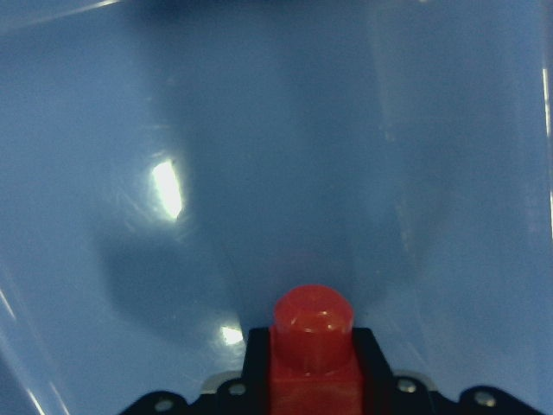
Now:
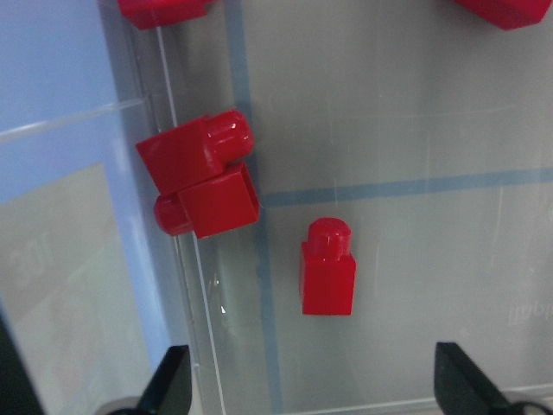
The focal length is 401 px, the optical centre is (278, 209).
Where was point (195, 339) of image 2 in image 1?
out of view
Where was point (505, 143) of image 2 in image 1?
out of view
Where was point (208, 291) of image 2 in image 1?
out of view
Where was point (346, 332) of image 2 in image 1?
out of view
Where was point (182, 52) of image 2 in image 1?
out of view
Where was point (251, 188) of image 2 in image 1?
out of view
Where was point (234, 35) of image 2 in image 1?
out of view
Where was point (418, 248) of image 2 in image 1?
out of view
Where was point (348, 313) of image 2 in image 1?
out of view
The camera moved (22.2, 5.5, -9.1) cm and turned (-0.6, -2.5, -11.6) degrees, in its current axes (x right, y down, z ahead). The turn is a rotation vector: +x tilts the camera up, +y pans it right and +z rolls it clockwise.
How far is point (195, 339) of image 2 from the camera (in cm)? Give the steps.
In image 1: out of view, so can't triangulate
Depth ≈ 29.0 cm
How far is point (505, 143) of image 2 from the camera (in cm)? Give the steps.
In image 1: out of view, so can't triangulate
Depth ≈ 25.7 cm
